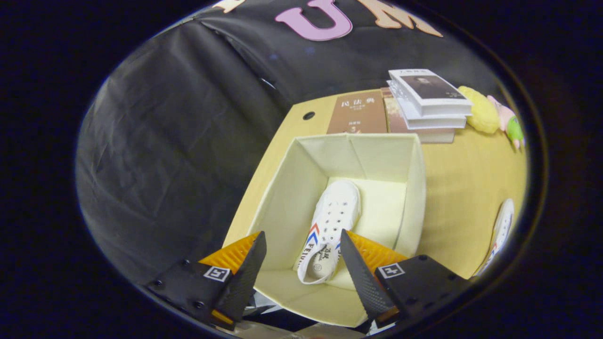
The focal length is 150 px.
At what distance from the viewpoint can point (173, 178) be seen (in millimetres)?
460

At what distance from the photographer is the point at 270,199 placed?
22.3 centimetres

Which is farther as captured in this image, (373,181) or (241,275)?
(373,181)

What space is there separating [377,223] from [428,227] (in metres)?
0.113

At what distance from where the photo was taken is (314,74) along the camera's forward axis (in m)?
0.622

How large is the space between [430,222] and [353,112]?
0.398 meters

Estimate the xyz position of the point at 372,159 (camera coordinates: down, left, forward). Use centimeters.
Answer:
(-3.0, -11.0, 23.3)

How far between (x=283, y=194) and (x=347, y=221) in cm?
12.6

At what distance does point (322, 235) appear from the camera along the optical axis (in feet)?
0.828

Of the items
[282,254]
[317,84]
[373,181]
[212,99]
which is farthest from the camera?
[317,84]

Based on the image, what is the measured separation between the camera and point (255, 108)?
679 millimetres

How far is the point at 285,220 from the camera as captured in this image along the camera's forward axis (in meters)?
0.255

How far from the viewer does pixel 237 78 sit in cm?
56.8

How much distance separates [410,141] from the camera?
0.158 meters

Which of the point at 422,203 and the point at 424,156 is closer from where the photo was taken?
the point at 422,203

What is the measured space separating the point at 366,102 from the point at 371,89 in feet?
1.109

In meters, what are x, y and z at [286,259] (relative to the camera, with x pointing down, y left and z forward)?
(0.191, 0.036, 0.263)

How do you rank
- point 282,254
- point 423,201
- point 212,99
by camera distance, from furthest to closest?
point 212,99 → point 282,254 → point 423,201

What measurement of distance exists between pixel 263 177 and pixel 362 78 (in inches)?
27.85

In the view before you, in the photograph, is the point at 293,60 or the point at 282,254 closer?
the point at 282,254

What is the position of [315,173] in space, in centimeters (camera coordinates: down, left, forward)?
(-0.5, -2.2, 31.6)

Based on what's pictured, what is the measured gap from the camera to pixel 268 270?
226mm

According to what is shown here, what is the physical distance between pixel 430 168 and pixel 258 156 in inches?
27.99
